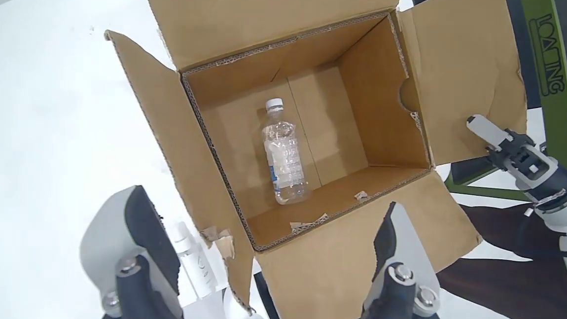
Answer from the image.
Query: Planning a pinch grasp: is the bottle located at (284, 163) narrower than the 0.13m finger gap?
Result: yes
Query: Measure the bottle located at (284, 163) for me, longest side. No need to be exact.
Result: 0.18m
